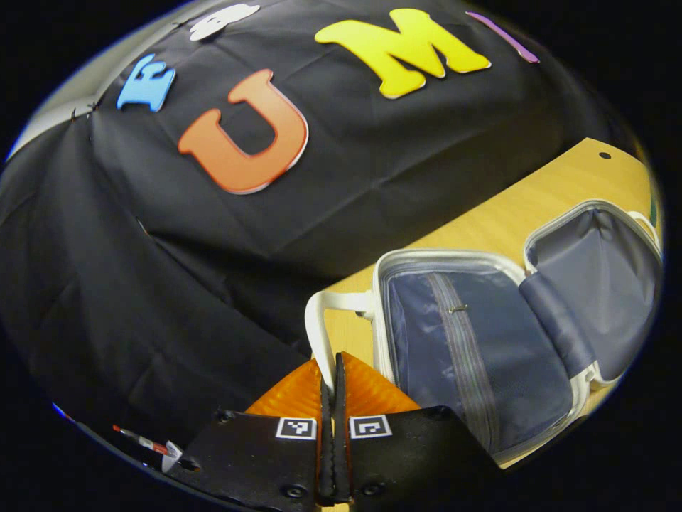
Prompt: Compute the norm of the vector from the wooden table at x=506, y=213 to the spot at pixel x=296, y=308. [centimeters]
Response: 61.7

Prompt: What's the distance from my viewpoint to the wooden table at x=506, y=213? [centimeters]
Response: 40.3

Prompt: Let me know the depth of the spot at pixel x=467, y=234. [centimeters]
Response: 43.7

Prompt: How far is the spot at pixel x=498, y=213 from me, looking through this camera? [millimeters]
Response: 420

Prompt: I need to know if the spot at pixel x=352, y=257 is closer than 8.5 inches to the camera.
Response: no

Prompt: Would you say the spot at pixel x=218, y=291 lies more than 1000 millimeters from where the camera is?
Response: no

